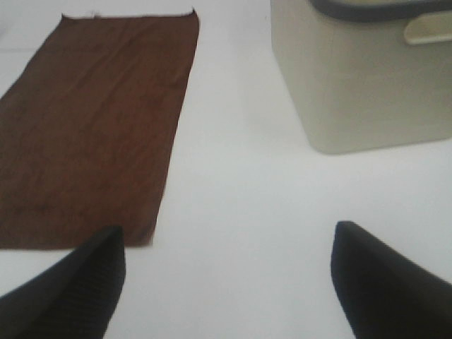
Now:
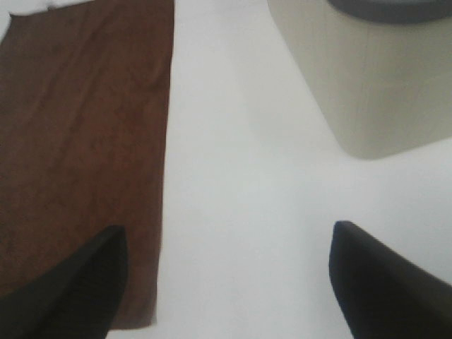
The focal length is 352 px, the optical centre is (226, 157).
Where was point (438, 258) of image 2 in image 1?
[368, 216]
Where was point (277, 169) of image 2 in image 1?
[259, 152]
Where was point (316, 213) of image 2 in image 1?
[284, 181]
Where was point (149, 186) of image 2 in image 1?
[158, 151]
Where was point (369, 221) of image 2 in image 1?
[322, 190]
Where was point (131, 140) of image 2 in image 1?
[149, 121]
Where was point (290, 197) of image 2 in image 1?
[266, 170]
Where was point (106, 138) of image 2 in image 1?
[129, 117]
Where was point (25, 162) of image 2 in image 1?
[60, 125]
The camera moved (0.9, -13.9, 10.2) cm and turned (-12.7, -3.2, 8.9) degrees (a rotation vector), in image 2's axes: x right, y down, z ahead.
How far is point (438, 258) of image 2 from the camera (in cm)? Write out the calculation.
Same point in image 1: (368, 216)
Lens distortion: small
Without the rotation = (368, 216) rotated by (12.7, 3.2, -8.9) degrees = (392, 114)
Shift in y = 114 - 258 = -144 px
Pixels from centre = 114 - 157 = -43 px
Depth = (focal length · move down - pixels from centre · move ahead) / shift = (352 · (-13.9) - (-43) · 10.2) / (-144) = (-4892.8 - (-438.6)) / (-144) = -4454.2 / (-144) = 30.9 cm
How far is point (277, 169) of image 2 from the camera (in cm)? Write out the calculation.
Same point in image 1: (259, 152)
Lens distortion: small
Without the rotation = (259, 152) rotated by (12.7, 3.2, -8.9) degrees = (273, 65)
Shift in y = 65 - 169 = -104 px
Pixels from centre = 65 - 157 = -92 px
Depth = (focal length · move down - pixels from centre · move ahead) / shift = (352 · (-13.9) - (-92) · 10.2) / (-104) = (-4892.8 - (-938.4)) / (-104) = -3954.4 / (-104) = 38.0 cm
